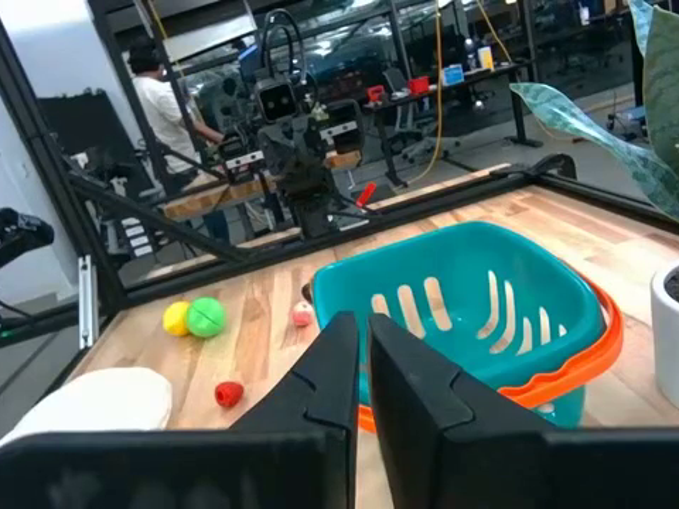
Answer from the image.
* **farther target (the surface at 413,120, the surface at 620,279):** the surface at 413,120
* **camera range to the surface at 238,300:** 65.4 cm
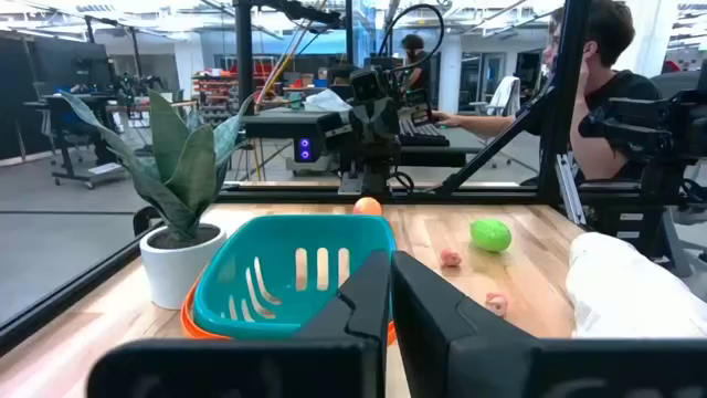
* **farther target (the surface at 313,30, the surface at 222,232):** the surface at 313,30
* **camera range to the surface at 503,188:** 79.1 cm
